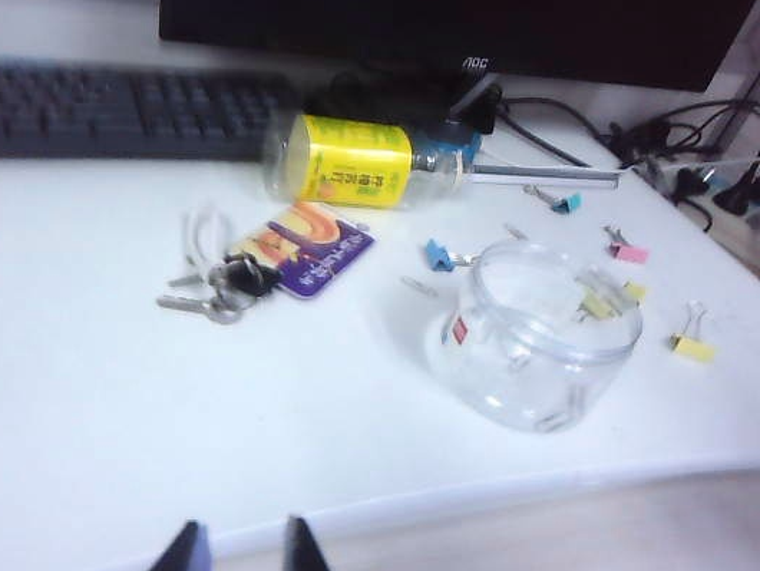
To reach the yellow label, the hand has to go right.
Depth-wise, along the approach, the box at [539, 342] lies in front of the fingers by 223 millimeters.
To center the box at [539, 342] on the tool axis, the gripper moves 127 millimeters to the right and 119 millimeters down.
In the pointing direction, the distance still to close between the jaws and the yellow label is 405 millimeters.
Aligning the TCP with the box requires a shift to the right.
